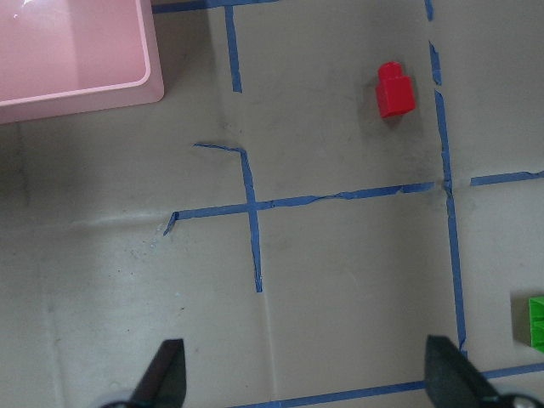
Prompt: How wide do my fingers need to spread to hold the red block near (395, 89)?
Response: about 0.039m

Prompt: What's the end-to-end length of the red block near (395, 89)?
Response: about 0.061m

